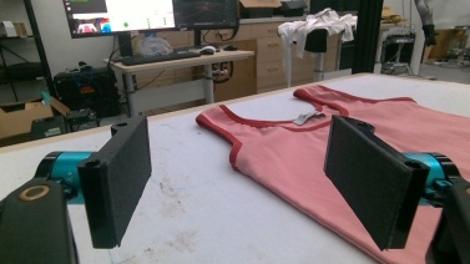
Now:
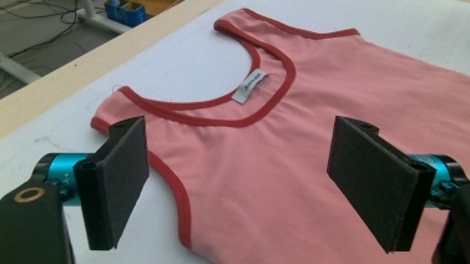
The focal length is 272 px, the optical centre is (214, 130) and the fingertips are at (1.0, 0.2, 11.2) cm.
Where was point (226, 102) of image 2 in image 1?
[287, 123]
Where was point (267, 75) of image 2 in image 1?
[323, 114]
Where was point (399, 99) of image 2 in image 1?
[440, 133]
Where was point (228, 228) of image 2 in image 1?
[263, 159]
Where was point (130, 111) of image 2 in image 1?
[221, 116]
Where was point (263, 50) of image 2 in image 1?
[327, 106]
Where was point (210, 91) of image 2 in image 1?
[277, 117]
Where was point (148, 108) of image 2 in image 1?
[233, 117]
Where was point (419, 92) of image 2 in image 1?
[463, 132]
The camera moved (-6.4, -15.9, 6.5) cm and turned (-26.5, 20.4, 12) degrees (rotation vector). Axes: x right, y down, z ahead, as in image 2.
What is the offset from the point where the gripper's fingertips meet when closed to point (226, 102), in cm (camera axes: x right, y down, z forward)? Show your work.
Match in image 1: (287, 123)
Lens distortion: small
With the camera's turn undone = (287, 123) rotated by (26.5, -20.4, -12) degrees = (172, -19)
Parallax in y = -19 - 102 = -121 px
Pixels from centre = -19 - 130 = -149 px
Depth = (focal length × move down - pixels from centre × move ahead) / parallax = (272 × (-15.9) - (-149) × 6.5) / (-121) = (-4324.8 - (-968.5)) / (-121) = -3356.3 / (-121) = 27.7 cm
Right of the camera = (x - centre x) × depth / focal length = (226 - 214) × 27.7 / 272 = 1.2 cm
Down from the camera = (y - centre y) × depth / focal length = (102 - 130) × 27.7 / 272 = -2.9 cm
Offset = (right, down, depth) - fingertips = (1.2, -2.9, 27.7) - (1.0, 0.2, 11.2) = (0.2, -3.1, 16.5) cm
Between the fingers? no
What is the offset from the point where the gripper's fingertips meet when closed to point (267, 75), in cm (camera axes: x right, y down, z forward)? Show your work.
Match in image 1: (323, 114)
Lens distortion: small
With the camera's turn undone = (323, 114) rotated by (26.5, -20.4, -12) degrees = (208, -35)
Parallax in y = -35 - 75 = -110 px
Pixels from centre = -35 - 130 = -165 px
Depth = (focal length × move down - pixels from centre × move ahead) / parallax = (272 × (-15.9) - (-165) × 6.5) / (-110) = (-4324.8 - (-1072.5)) / (-110) = -3252.3 / (-110) = 29.6 cm
Right of the camera = (x - centre x) × depth / focal length = (267 - 214) × 29.6 / 272 = 5.8 cm
Down from the camera = (y - centre y) × depth / focal length = (75 - 130) × 29.6 / 272 = -6.0 cm
Offset = (right, down, depth) - fingertips = (5.8, -6.0, 29.6) - (1.0, 0.2, 11.2) = (4.8, -6.2, 18.4) cm
Between the fingers? no
